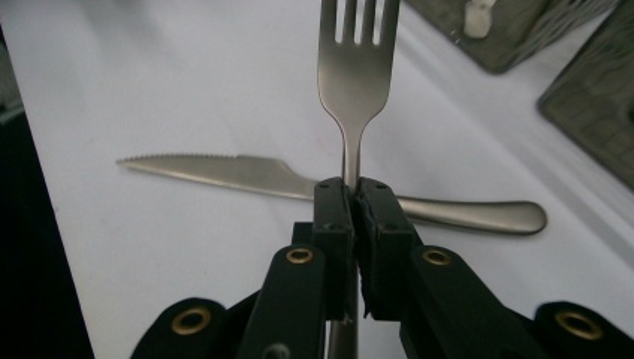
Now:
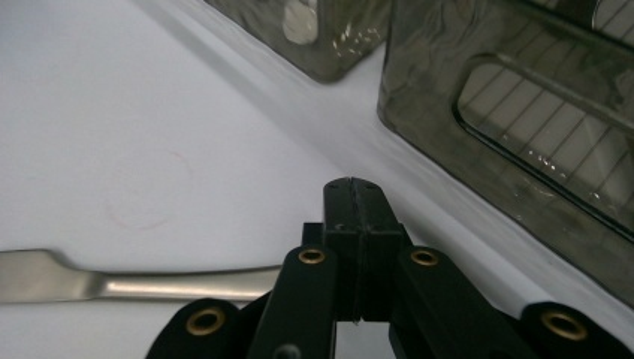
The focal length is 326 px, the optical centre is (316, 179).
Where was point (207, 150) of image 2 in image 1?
[392, 109]
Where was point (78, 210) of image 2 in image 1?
[293, 136]
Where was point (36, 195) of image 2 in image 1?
[259, 120]
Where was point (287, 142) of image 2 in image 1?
[458, 115]
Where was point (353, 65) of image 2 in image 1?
[517, 62]
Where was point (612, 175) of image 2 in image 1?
out of view
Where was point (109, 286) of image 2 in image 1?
hidden
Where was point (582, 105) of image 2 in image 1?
out of view
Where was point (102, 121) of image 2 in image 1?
[306, 73]
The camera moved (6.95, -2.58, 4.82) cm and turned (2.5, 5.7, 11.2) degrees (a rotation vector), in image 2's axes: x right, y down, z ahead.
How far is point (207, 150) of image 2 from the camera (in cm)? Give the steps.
Match in image 1: (392, 109)
Lens distortion: small
Corrected for the turn = (392, 109) rotated by (-2.5, -5.7, -11.2) degrees = (345, 115)
Disparity in x = 345 - 207 = 138 px
Pixels from centre = 345 - 316 = 29 px
Depth = (focal length * move right - pixels from centre * move ahead) / disparity = (326 * 6.95 - 29 * 4.82) / 138 = (2265.7 - 139.78) / 138 = 2125.92 / 138 = 15.4 cm
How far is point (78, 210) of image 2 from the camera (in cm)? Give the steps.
Match in image 1: (293, 136)
Lens distortion: small
Corrected for the turn = (293, 136) rotated by (-2.5, -5.7, -11.2) degrees = (254, 158)
Disparity in x = 254 - 78 = 176 px
Pixels from centre = 254 - 316 = -62 px
Depth = (focal length * move right - pixels from centre * move ahead) / disparity = (326 * 6.95 - (-62) * 4.82) / 176 = (2265.7 - (-298.84)) / 176 = 2564.54 / 176 = 14.6 cm
